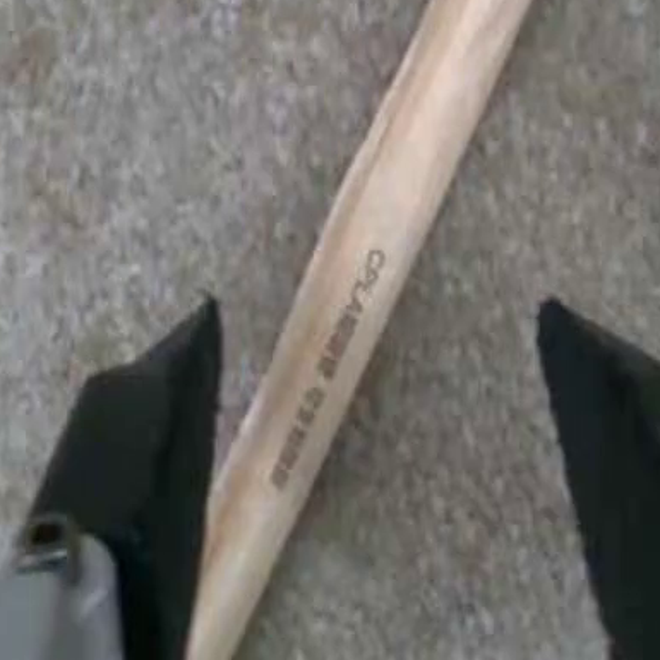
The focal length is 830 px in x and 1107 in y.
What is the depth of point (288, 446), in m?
0.14
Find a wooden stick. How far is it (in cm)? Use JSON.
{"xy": [383, 254], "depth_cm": 13.9}
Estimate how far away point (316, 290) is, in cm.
14.1
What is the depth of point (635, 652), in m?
0.10
